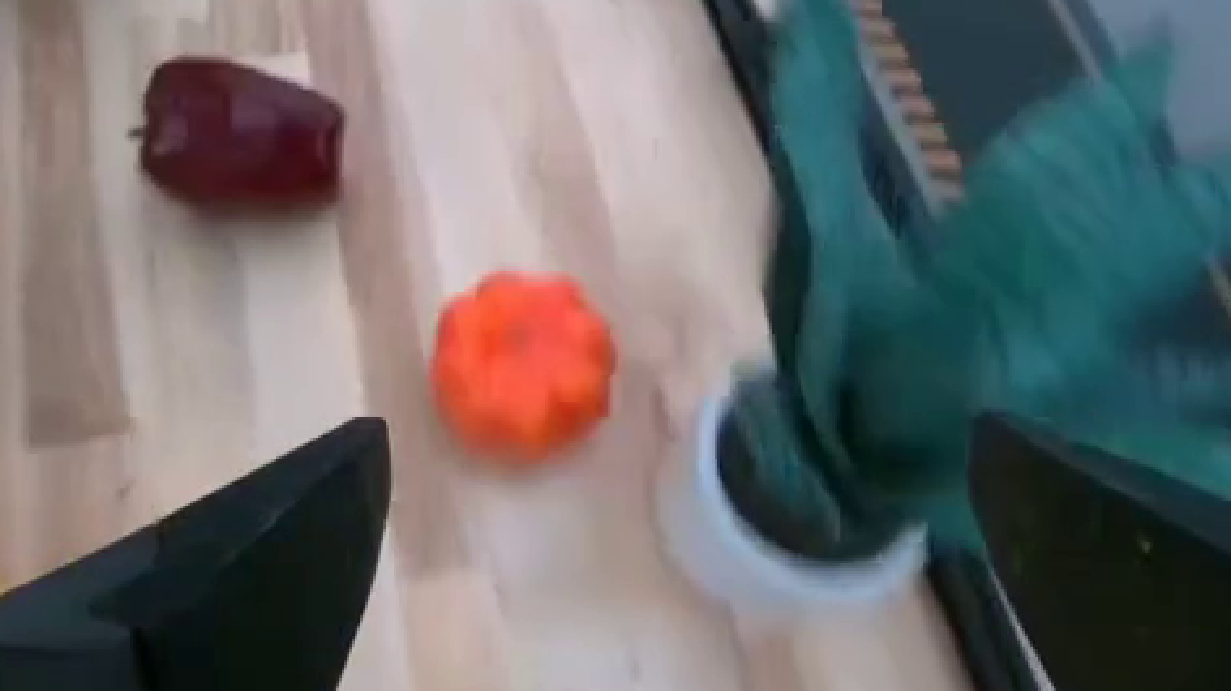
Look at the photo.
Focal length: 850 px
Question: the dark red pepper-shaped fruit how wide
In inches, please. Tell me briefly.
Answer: Best guess: 3.1 inches.

